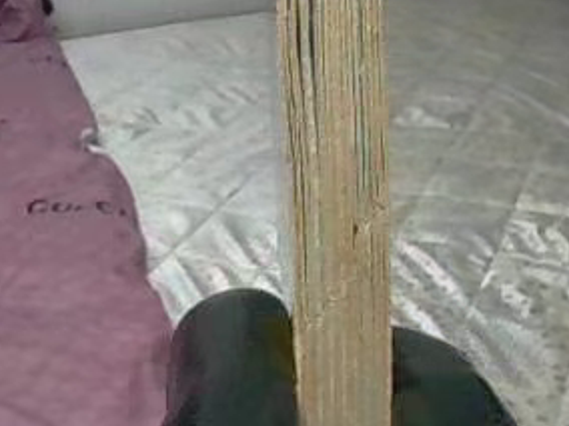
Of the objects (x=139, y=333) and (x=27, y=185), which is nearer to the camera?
(x=139, y=333)

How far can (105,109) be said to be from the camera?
112.5 cm

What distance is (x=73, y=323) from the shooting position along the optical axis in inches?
25.47

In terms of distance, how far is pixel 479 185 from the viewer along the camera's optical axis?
90.3 cm

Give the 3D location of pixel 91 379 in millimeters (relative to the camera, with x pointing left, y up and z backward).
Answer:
(143, -123, -584)

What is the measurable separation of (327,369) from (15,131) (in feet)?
3.24

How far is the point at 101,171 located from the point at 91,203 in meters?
0.07

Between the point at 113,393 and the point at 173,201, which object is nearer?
the point at 113,393

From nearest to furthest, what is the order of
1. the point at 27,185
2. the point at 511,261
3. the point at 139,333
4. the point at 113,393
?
1. the point at 113,393
2. the point at 139,333
3. the point at 511,261
4. the point at 27,185

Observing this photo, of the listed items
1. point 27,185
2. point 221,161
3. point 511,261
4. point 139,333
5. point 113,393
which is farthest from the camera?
point 221,161

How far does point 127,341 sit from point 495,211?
42.7cm

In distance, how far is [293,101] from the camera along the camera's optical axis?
0.07 meters

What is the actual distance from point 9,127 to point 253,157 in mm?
307

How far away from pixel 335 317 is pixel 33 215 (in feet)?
2.58

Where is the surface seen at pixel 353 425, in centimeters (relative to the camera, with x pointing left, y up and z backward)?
(-0.6, -1.8, -6.8)

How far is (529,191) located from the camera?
2.923 ft

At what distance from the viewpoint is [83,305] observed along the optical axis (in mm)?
669

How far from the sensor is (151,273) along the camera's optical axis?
30.26 inches

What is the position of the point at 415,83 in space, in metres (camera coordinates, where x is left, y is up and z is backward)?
(-0.187, 0.184, -1.185)

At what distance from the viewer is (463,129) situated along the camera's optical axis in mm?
1039

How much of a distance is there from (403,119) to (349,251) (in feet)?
3.34

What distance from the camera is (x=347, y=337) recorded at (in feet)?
0.22

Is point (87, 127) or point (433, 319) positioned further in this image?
point (87, 127)
